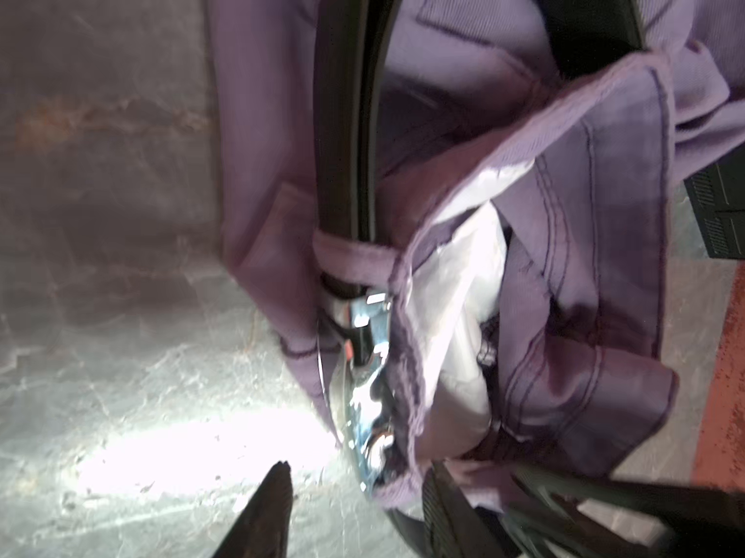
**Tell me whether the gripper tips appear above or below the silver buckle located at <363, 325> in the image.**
Below

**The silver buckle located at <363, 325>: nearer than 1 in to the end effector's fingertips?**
No

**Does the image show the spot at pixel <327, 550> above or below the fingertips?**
Below

